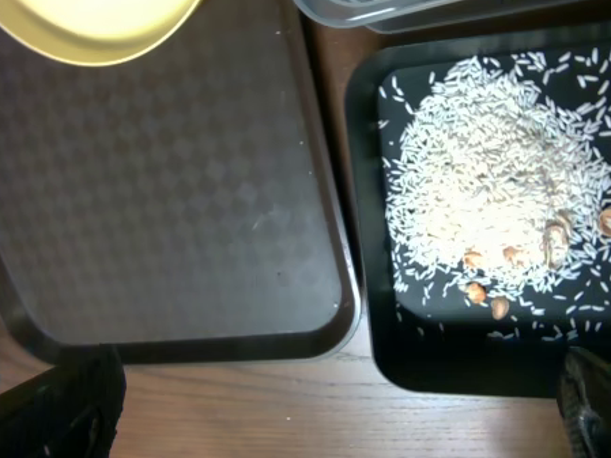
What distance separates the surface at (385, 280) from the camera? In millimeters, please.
Roughly 267 mm.
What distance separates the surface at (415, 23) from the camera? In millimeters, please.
Roughly 217 mm.
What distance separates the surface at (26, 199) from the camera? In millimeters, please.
Roughly 336 mm.
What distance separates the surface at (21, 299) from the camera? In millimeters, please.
Roughly 374 mm.
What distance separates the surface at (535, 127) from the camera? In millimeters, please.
Roughly 217 mm.
